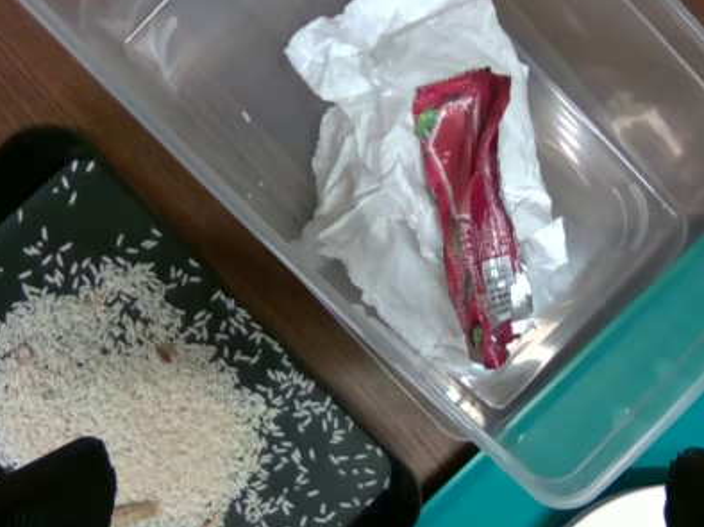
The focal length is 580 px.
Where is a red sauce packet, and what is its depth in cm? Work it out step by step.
Pixel: (460, 104)
Endpoints: (459, 75), (487, 367)
Size in the image = √((487 − 459)² + (367 − 75)²) = 293 px
Physical size ≈ 13.6 cm
Depth = focal length × physical size ÷ size in the image = 580 × 13.6 ÷ 293 = 26.9 cm
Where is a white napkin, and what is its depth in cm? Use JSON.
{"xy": [417, 33], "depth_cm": 28.9}
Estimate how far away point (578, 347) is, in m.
0.334
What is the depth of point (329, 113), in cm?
30.5
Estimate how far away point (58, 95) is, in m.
0.307
